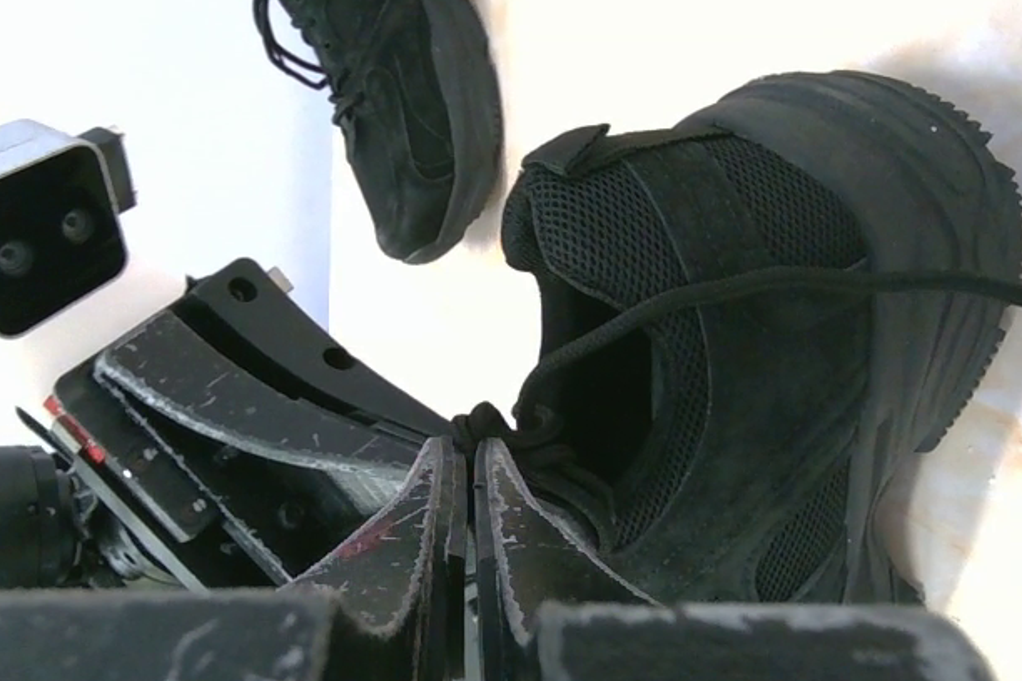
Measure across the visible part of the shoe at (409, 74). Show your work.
True size: about 9.1 cm
Edges: (335, 108), (486, 40)
Apparent size = sqrt((486 - 335)^2 + (108 - 40)^2) = 166 px
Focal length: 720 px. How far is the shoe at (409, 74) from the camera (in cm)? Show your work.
Depth = focal length * true size / apparent size = 720 * 9.1 / 166 = 39.5 cm
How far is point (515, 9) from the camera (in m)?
0.374
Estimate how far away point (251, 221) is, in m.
0.749
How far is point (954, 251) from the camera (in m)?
0.148
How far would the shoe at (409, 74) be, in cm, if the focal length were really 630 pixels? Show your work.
Depth = focal length * true size / apparent size = 630 * 9.1 / 166 = 34.5 cm
